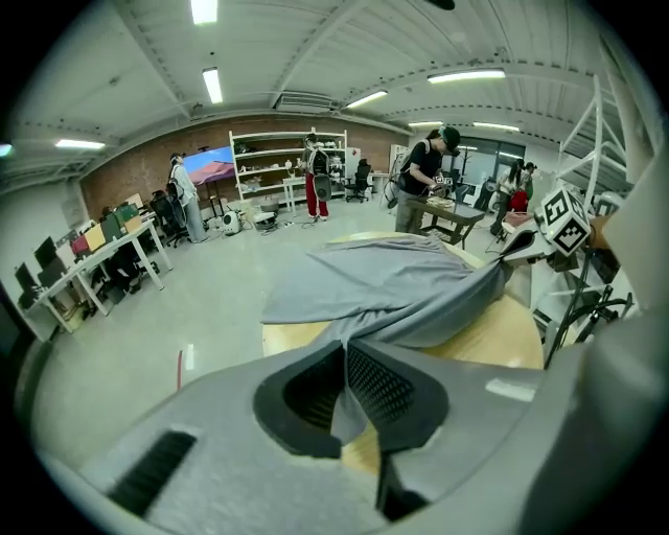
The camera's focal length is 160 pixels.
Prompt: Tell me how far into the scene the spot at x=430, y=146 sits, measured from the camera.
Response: 47.8 in

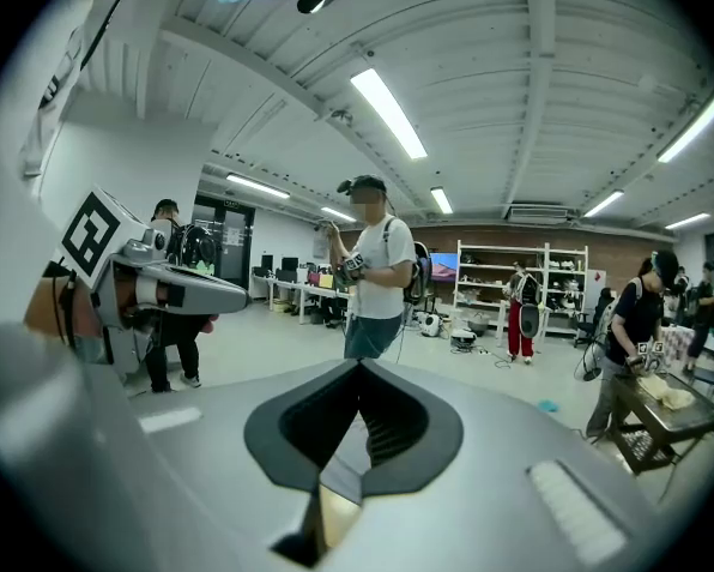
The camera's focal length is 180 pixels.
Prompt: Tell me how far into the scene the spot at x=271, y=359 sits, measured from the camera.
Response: 82.5 in

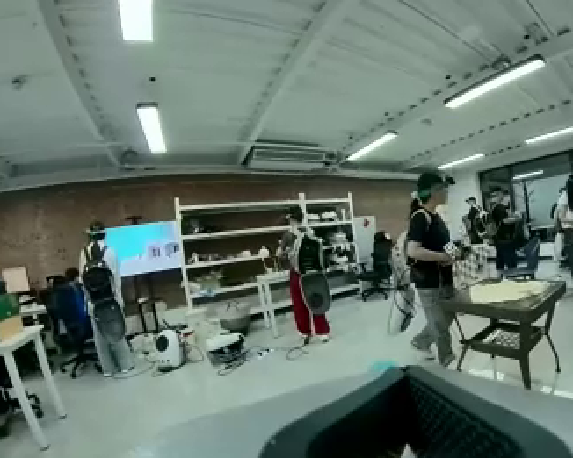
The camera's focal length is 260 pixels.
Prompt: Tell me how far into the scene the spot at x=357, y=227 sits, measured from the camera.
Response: 198.4 in

